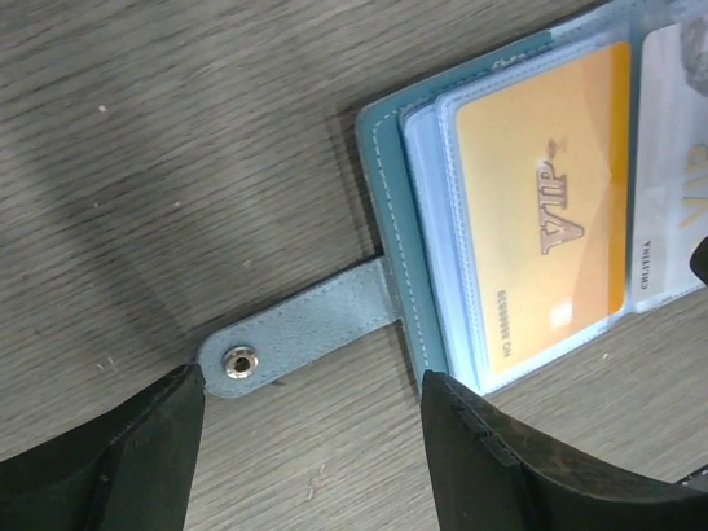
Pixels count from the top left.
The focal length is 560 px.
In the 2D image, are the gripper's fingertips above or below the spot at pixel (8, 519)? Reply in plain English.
The gripper's fingertips appear above the spot at pixel (8, 519) in the 2D image.
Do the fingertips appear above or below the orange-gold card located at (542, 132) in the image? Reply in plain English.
In the image, the fingertips are below the orange-gold card located at (542, 132).
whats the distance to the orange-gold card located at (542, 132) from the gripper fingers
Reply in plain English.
The Euclidean distance from the gripper fingertips to the orange-gold card is 3.5 inches.
